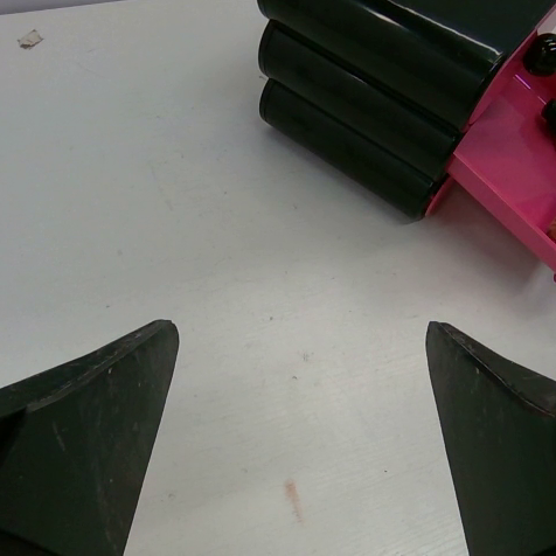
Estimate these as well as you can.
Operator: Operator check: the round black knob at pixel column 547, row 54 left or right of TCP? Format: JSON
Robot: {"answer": "right"}
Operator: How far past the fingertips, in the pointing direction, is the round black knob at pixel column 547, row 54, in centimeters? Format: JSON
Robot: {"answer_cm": 26.3}
